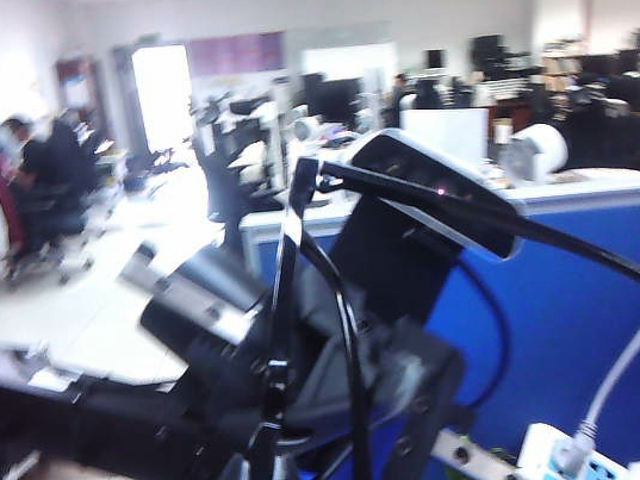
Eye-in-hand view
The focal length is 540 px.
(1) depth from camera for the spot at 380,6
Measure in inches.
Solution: 205.1
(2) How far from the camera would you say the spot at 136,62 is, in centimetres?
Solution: 551.7
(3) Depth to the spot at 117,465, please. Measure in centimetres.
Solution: 31.0
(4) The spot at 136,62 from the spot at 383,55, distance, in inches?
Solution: 97.4
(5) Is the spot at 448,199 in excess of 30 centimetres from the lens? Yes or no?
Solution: no
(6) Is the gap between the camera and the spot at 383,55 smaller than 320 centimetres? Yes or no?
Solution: no
